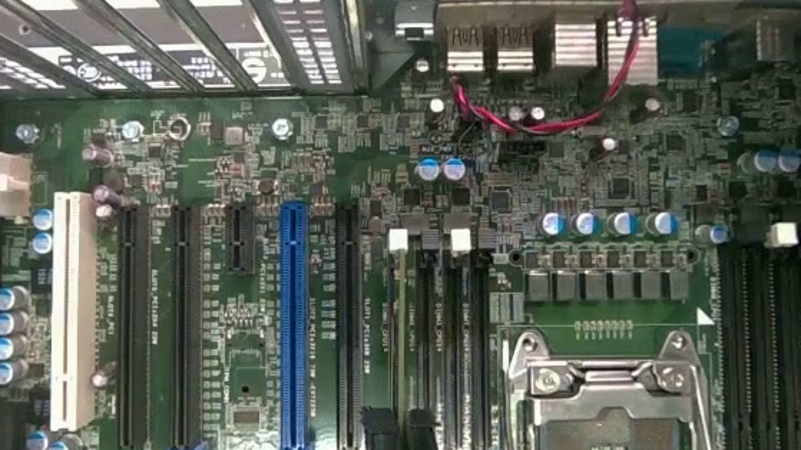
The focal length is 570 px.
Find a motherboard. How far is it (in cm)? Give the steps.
Position in the image: (310, 261)
Opposite edges: (27, 317), (722, 299)
Apparent size = sqrt((722 - 27)^2 + (317 - 299)^2) = 695 px
True size: about 26.6 cm
Distance from the camera = focal length * true size / apparent size = 570 * 26.6 / 695 = 21.8 cm
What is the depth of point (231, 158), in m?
0.22
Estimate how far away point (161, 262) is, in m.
0.22
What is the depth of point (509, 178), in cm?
21.6
